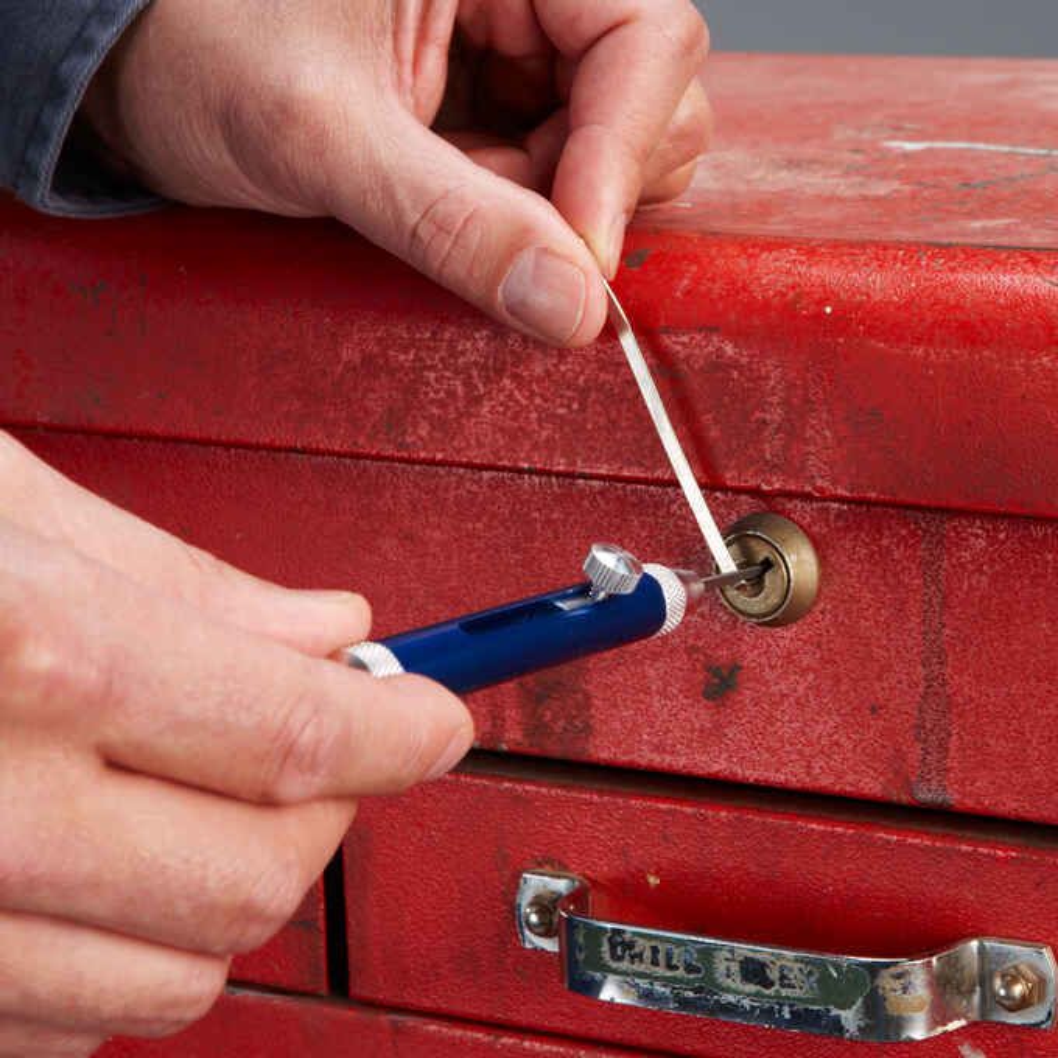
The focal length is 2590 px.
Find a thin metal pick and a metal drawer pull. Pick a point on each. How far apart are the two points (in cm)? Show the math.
Thin metal pick: pixel (669, 436), depth ≈ 44.3 cm
Metal drawer pull: pixel (786, 974), depth ≈ 45.9 cm
Gap across the image ≈ 9.7 cm
Depth gap = 45.9 − 44.3 = 1.6 cm
Straight-line distance = √(gap across the image² + depth gap²) = √(9.7² + 1.6²) = 9.8 cm
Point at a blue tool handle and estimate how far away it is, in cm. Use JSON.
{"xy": [528, 635], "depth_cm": 41.0}
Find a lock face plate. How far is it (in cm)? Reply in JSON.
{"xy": [780, 574], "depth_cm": 44.9}
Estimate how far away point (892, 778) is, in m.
0.457
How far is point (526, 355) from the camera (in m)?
0.454
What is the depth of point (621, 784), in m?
0.484
